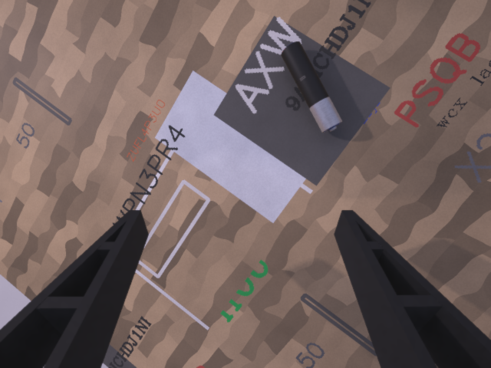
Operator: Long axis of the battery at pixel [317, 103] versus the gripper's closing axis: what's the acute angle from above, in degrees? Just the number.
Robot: 61
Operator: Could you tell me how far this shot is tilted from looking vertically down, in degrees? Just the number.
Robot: 13
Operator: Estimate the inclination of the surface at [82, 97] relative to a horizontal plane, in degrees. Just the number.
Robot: 0
